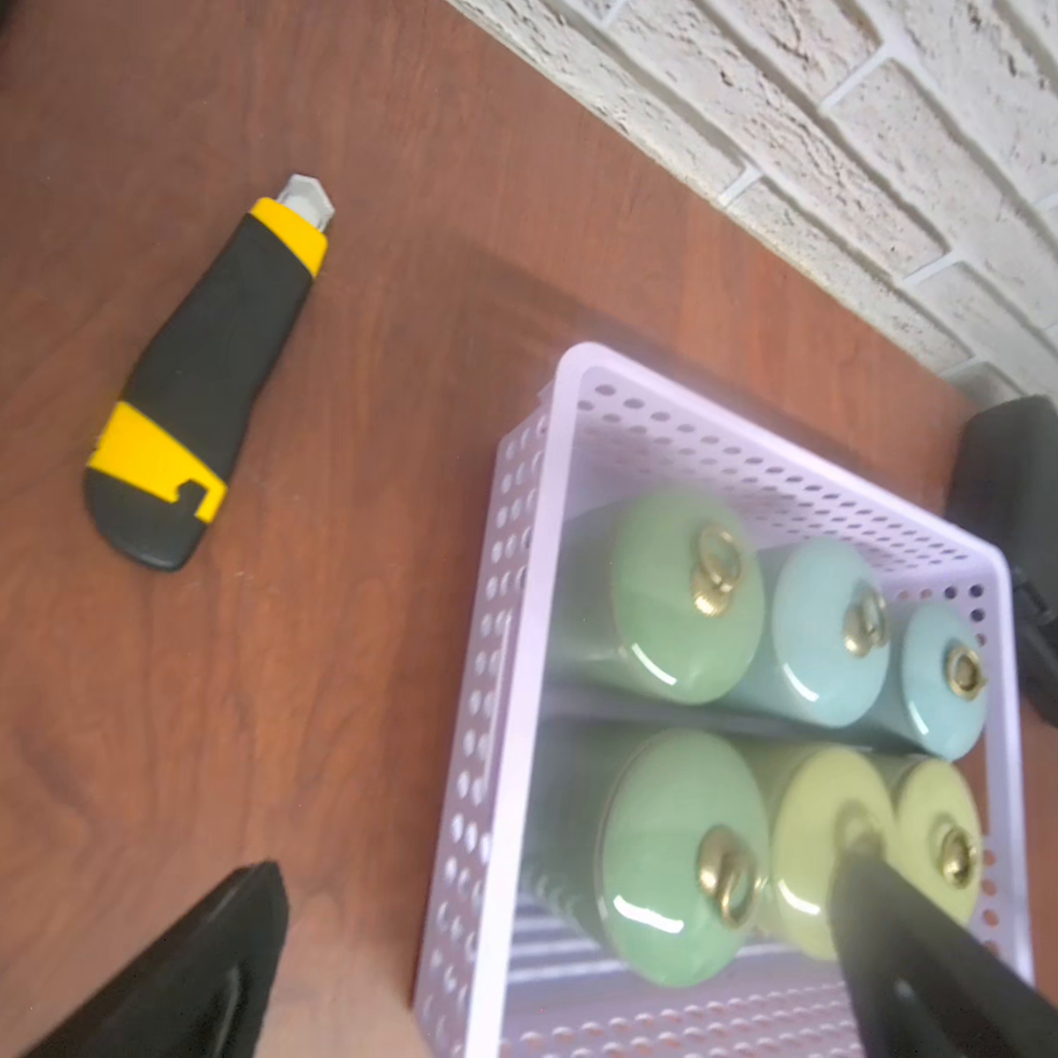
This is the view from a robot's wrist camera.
- Please tell me the depth of the black-and-yellow utility knife at x=155, y=479 as seen from the camera. [millimetres] Roughly is fine.
= 197
- How long is the black-and-yellow utility knife at x=155, y=479 please, in millimetres? Roughly is fine.
= 160
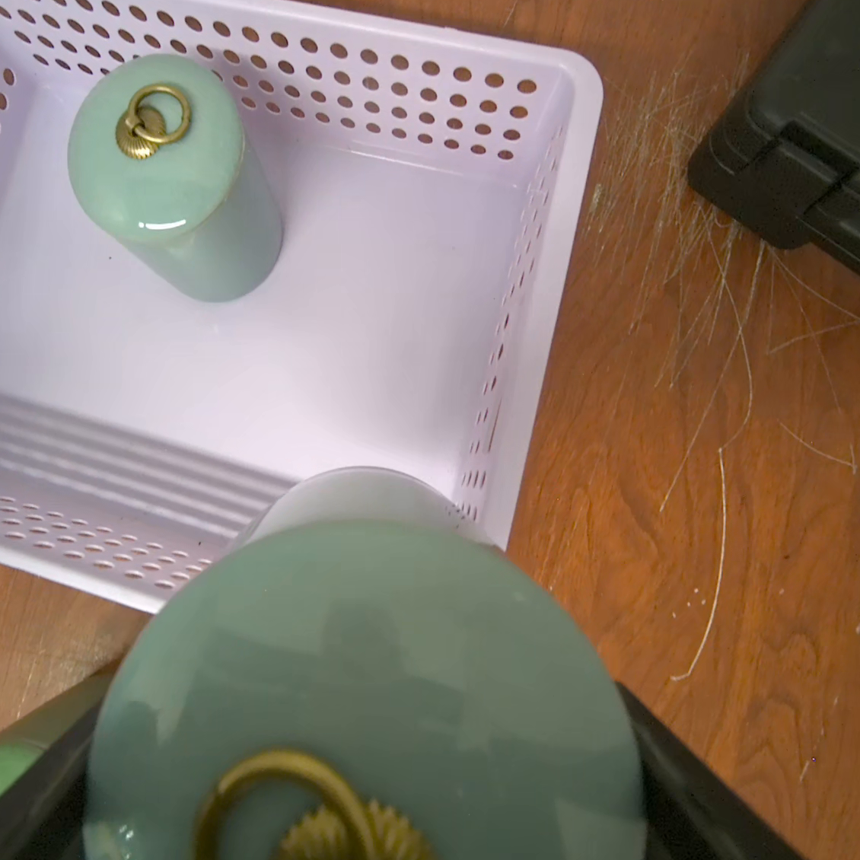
- Please tell me the depth of the pale teal canister at x=184, y=202 as seen from the camera. [millimetres] Roughly is fine.
= 213
